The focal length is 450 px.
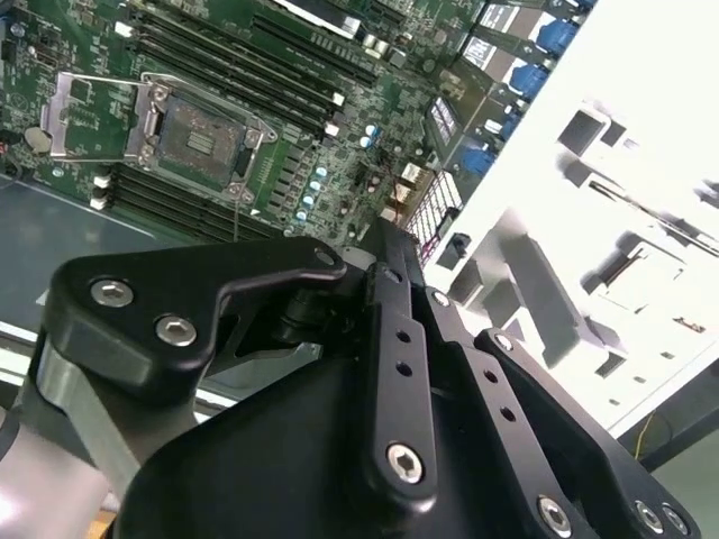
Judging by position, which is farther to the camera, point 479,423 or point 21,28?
point 21,28

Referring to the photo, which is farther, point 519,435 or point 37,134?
point 37,134

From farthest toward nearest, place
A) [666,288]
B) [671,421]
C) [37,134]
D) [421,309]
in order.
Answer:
[671,421] > [666,288] > [37,134] > [421,309]

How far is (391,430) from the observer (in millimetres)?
68

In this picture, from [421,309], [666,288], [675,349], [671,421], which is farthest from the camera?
[671,421]

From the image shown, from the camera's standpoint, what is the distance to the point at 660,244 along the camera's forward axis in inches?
15.08

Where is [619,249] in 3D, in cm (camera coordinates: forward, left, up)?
(38.9, -23.0, 1.4)

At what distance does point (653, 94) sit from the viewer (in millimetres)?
321

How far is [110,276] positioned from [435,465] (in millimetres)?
62

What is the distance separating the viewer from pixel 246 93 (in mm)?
317

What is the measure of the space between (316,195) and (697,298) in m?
0.373

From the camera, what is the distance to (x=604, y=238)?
1.257 ft

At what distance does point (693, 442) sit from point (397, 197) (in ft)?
6.621

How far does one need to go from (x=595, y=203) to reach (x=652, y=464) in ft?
6.387

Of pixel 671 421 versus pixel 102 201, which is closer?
pixel 102 201

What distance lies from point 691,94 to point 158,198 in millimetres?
414

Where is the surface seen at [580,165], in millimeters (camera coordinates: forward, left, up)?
(343, -173, 78)

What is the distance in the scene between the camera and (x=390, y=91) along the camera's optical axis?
31.4 cm

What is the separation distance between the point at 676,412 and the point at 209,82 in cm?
199.2

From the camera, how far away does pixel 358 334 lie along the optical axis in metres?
0.103

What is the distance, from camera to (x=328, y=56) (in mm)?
302

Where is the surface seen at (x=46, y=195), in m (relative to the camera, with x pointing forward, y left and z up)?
(0.354, 0.251, 0.057)

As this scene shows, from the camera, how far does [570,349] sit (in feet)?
0.887
